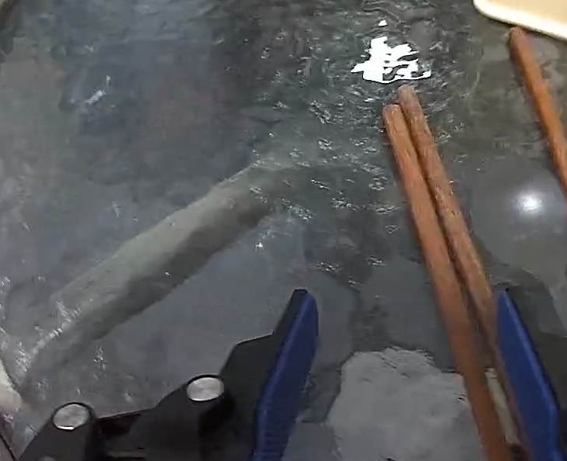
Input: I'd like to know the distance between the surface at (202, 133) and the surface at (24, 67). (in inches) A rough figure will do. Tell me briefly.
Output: 5 inches
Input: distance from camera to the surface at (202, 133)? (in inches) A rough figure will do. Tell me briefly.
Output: About 7 inches from the camera.
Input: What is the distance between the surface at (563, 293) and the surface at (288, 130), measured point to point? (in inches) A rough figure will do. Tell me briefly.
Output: Approximately 5 inches.
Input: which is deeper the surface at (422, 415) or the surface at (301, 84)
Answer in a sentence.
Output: The more distant is the surface at (301, 84).
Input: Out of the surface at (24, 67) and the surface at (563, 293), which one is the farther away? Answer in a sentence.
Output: The surface at (24, 67) is deeper.
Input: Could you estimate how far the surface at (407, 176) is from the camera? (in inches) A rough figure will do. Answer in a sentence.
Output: The camera is 6 inches from the surface at (407, 176).
